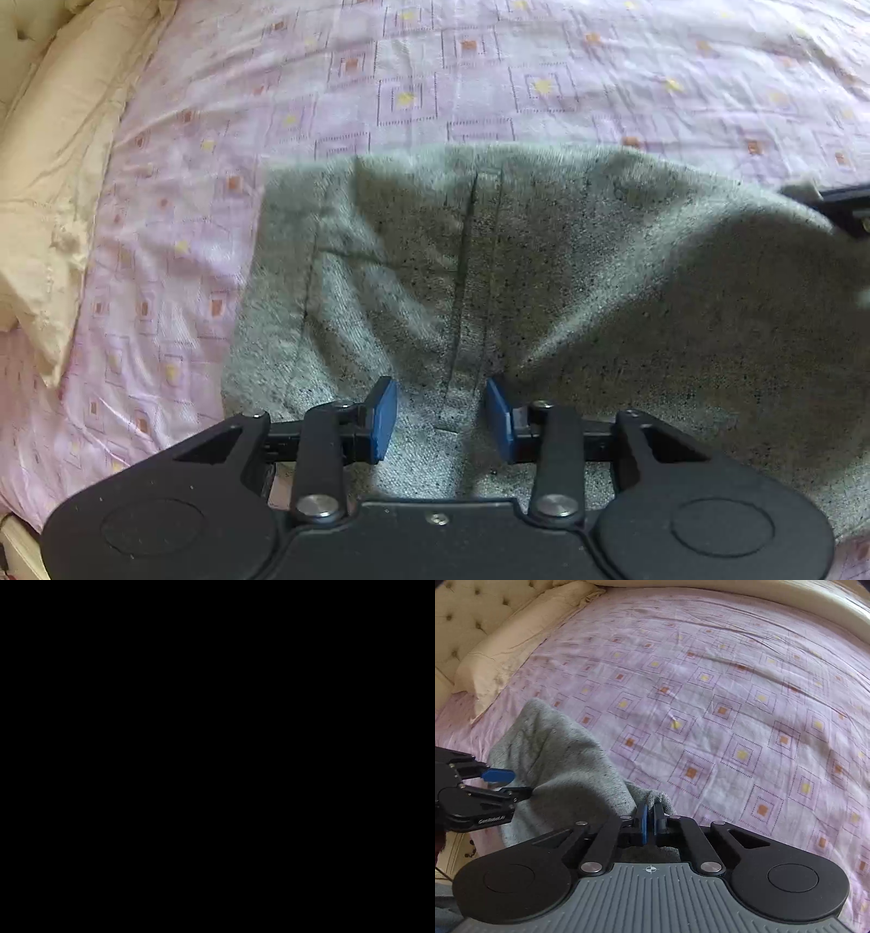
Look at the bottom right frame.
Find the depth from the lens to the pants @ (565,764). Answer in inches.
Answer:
7.6 inches
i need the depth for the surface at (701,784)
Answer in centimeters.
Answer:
19.4 centimeters
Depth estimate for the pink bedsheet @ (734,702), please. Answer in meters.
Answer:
0.223 meters
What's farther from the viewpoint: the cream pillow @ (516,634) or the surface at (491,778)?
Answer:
the cream pillow @ (516,634)
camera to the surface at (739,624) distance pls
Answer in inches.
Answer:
11.7 inches
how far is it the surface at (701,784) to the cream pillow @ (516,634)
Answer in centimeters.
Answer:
67.7 centimeters
